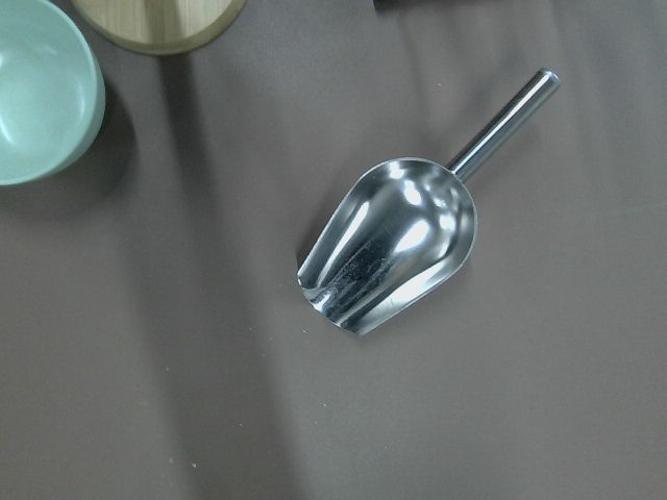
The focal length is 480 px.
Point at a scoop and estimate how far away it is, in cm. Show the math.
Location: (399, 233)
Opposite edges: (411, 157), (472, 246)
Span in pixels = sqrt((472 - 411)^2 + (246 - 157)^2) = 108 px
True span ≈ 7.7 cm
Depth = focal length * true span / span in pixels = 480 * 7.7 / 108 = 34.2 cm
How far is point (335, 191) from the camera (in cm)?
38.4
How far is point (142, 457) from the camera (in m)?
0.393
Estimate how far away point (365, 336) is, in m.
0.389
